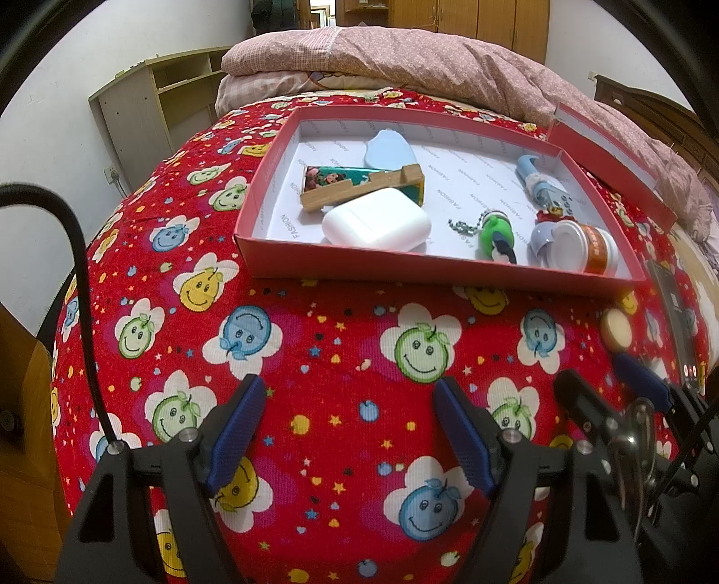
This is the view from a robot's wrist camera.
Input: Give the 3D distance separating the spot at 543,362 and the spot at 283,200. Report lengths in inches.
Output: about 7.5 in
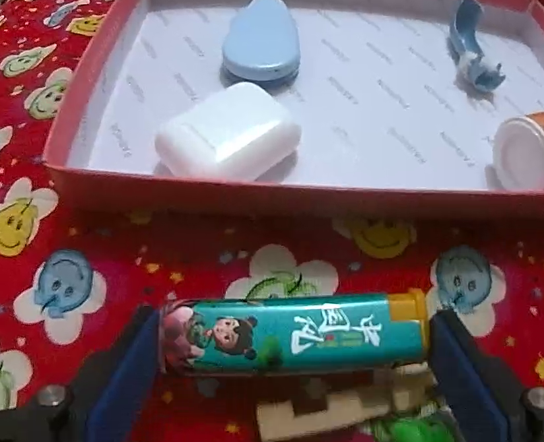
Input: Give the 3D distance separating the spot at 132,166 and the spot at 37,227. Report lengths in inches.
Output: about 2.0 in
